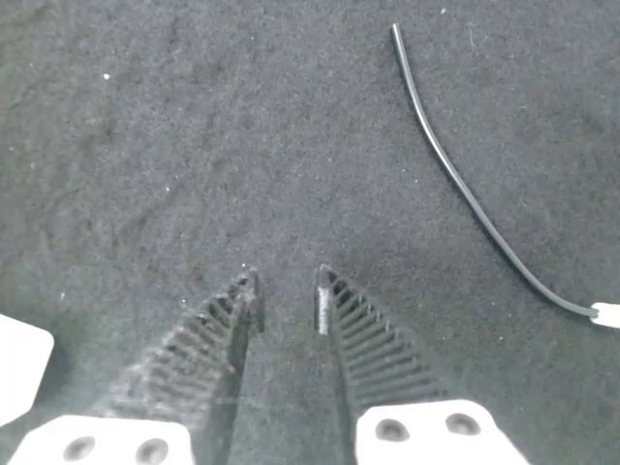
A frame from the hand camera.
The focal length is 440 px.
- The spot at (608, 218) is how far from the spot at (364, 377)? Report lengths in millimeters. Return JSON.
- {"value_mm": 117}
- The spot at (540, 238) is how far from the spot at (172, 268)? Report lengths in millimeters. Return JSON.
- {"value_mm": 129}
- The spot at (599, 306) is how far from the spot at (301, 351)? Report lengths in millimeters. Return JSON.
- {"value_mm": 104}
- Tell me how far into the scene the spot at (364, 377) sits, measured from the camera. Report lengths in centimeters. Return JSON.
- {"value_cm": 9.5}
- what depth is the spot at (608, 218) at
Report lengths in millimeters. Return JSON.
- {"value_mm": 155}
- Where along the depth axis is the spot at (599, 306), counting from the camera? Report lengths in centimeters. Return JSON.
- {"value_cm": 15.3}
